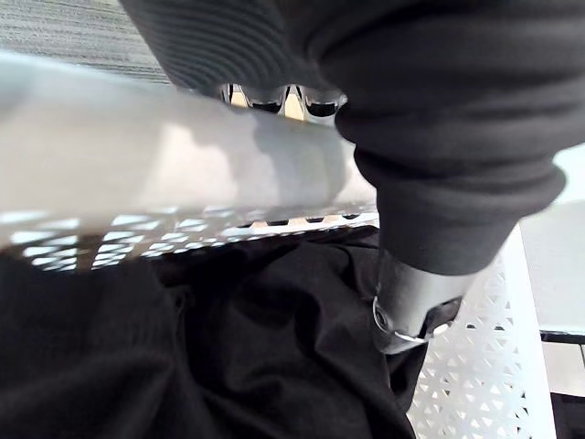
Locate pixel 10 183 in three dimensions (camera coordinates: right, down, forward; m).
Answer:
(-0.050, -0.008, 0.048)

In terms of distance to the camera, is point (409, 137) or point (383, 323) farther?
point (383, 323)

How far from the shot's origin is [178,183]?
0.064 meters

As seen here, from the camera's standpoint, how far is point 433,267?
6.5cm

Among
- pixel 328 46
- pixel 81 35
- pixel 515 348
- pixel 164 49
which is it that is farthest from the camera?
pixel 81 35

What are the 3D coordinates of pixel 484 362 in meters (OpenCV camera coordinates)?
(0.114, 0.083, 0.170)

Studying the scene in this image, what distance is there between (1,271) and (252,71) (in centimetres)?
9.1

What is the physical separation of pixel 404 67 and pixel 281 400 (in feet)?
0.357

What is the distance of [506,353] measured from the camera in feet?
0.537

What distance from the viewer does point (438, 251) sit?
0.061m

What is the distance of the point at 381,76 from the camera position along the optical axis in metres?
0.045

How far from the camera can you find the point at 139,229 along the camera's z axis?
7.8cm

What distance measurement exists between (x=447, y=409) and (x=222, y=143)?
0.211 metres

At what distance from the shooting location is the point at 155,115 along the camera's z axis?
59 millimetres

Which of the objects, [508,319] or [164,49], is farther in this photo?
[508,319]

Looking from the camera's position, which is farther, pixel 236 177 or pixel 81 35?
pixel 81 35

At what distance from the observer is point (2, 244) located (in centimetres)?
6.3

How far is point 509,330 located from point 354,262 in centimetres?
10.9

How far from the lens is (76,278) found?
0.311 feet

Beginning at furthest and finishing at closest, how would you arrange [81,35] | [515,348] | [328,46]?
[81,35]
[515,348]
[328,46]

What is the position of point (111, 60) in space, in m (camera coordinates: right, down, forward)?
(-0.396, -0.351, 0.578)

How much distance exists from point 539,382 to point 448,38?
0.195 meters
